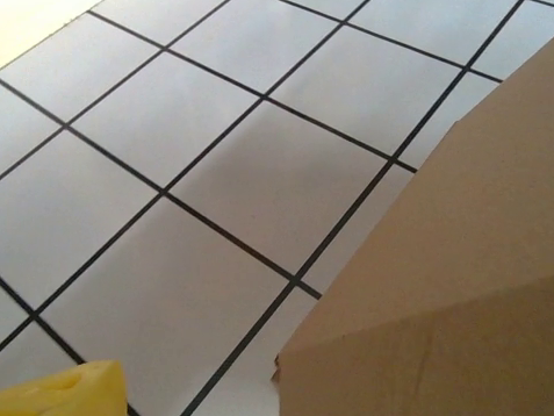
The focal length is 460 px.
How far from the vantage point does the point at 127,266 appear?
0.827 ft

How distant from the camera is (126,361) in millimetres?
222

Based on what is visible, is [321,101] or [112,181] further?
[321,101]

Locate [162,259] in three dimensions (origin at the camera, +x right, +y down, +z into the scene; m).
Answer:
(-0.064, 0.029, 0.253)

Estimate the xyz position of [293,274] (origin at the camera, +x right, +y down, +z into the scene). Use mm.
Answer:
(8, 35, 244)

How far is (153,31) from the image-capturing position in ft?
1.223

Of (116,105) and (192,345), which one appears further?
(116,105)

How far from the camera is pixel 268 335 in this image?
0.742 feet

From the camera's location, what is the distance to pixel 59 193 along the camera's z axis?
11.18 inches

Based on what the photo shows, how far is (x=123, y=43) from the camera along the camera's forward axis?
1.202 ft

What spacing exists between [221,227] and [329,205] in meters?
0.064

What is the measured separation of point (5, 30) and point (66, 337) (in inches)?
10.15

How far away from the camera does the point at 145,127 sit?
31.2 cm

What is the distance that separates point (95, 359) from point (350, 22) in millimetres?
300

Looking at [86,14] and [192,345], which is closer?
[192,345]

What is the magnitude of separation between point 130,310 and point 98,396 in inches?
6.52

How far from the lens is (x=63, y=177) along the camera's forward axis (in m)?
0.291
